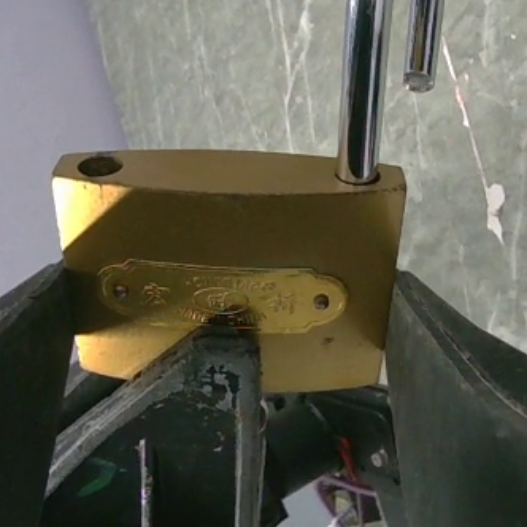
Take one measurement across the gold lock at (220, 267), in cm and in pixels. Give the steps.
Actual size ≈ 6.4 cm
Edges: (64, 256), (393, 281)
Size in pixels = sqrt((393 - 64)^2 + (281 - 256)^2) = 330 px
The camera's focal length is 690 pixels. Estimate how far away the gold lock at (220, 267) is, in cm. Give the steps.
Depth = focal length * actual size / size in pixels = 690 * 6.4 / 330 = 13.4 cm
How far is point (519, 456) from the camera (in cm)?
6.7
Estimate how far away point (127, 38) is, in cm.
72.2
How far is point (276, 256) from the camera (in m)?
0.130
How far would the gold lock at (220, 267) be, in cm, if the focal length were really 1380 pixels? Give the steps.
Depth = focal length * actual size / size in pixels = 1380 * 6.4 / 330 = 26.8 cm
